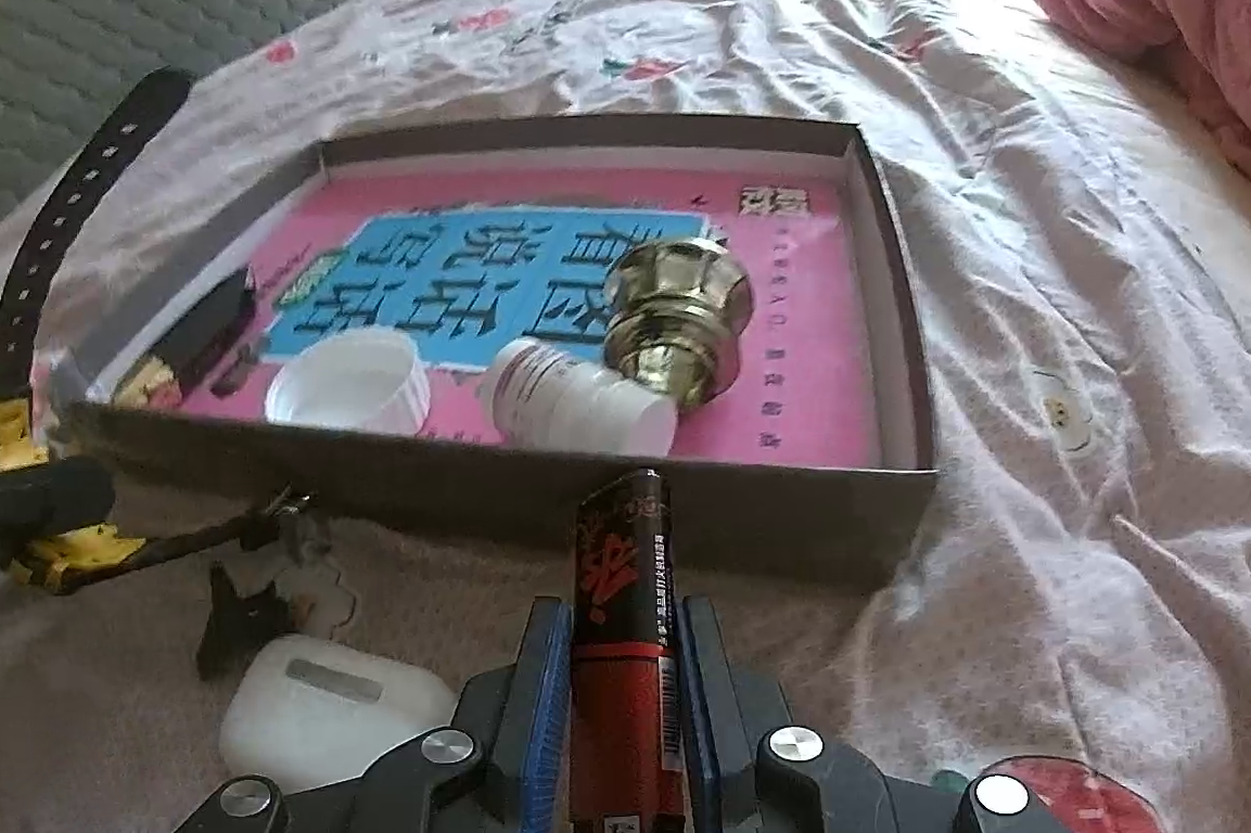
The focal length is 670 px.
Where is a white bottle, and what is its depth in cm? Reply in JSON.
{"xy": [545, 398], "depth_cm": 16.1}
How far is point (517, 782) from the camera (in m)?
0.074
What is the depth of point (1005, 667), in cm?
12.7
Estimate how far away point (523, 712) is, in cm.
8.7
